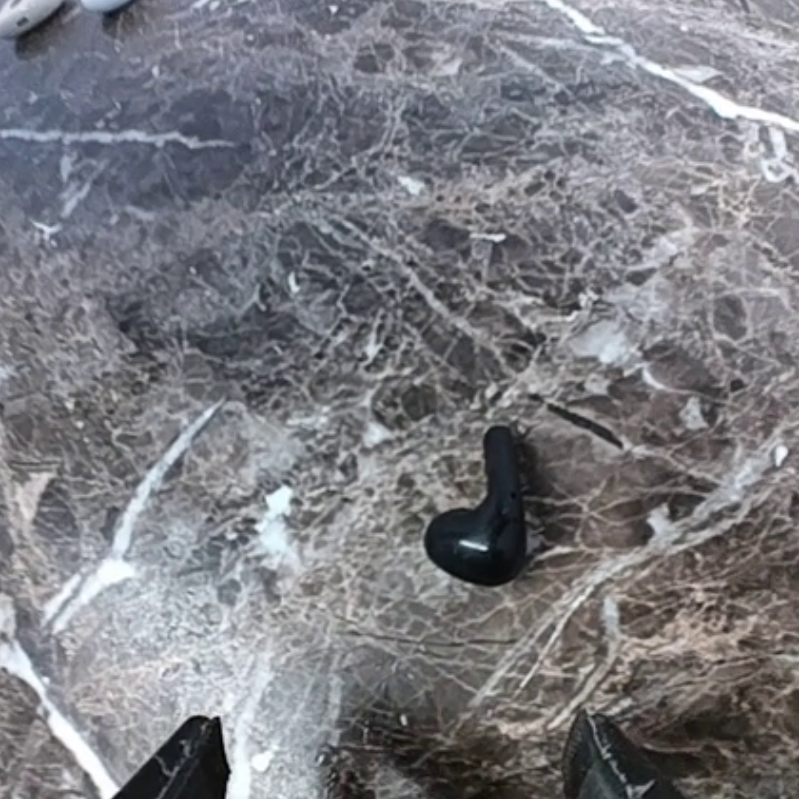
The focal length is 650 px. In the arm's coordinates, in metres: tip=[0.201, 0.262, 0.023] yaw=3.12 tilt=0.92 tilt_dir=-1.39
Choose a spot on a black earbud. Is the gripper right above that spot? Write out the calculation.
Black earbud: at (476, 543)
Spot straight below the gripper: (420, 745)
Gap right in the picture ≈ 0.013 m
Gap up in the picture ≈ 0.034 m
Picture right, in the arm's axes = (cos(yaw), sin(yaw)) = (cos(3.12), sin(3.12)) = (-1.000, 0.022)
Picture up, in the arm's axes = (-sin(yaw), cos(yaw)) = (-0.022, -1.000)
Move = gap right × picture right + gap up × picture up = 0.013 × (-1.000, 0.022) + 0.034 × (-0.022, -1.000) = (-0.014, -0.034) m
Goal = tip + move = (0.201, 0.262) + (-0.014, -0.034) = (0.187, 0.228) m
Distance to move = √((-0.014)² + (-0.034)²) = 0.037 m
Lined up (within 0.02 m)? 0.037 ≥ 0.02, so no
